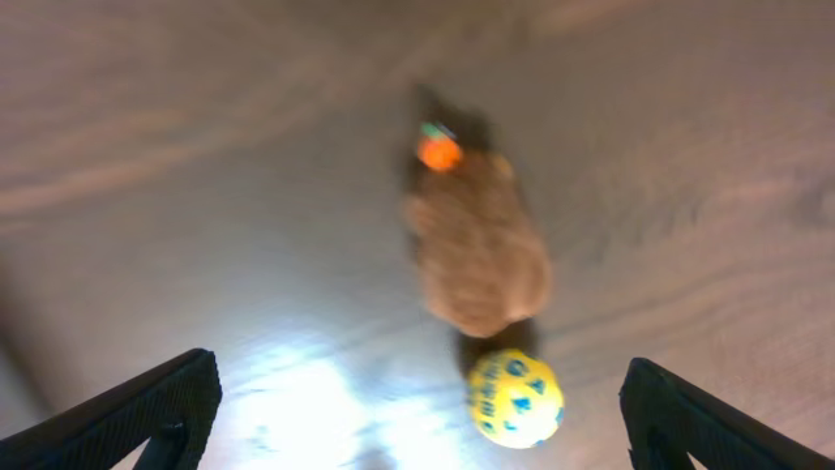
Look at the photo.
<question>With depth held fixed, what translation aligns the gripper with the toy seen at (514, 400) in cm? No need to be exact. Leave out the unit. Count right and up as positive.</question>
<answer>+6, -14</answer>
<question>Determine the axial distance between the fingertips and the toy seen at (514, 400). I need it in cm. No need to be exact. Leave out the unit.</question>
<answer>13</answer>
